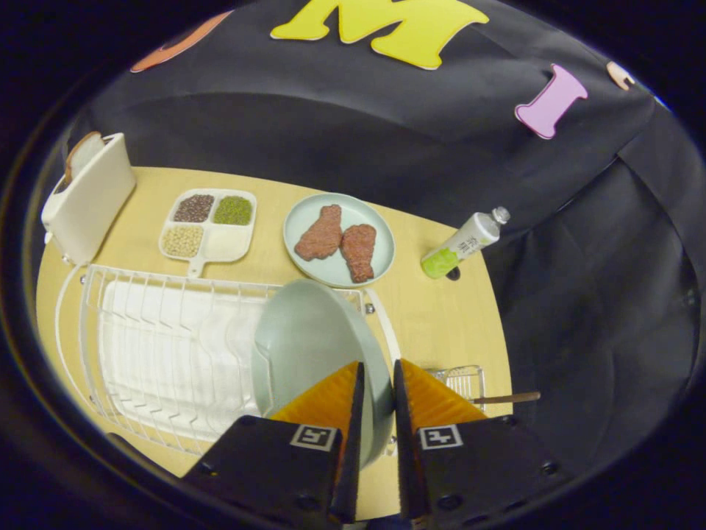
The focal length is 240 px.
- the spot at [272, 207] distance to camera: 45.1 centimetres.
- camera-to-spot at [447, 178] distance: 56.6 centimetres.
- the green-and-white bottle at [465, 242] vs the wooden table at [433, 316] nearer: The green-and-white bottle.
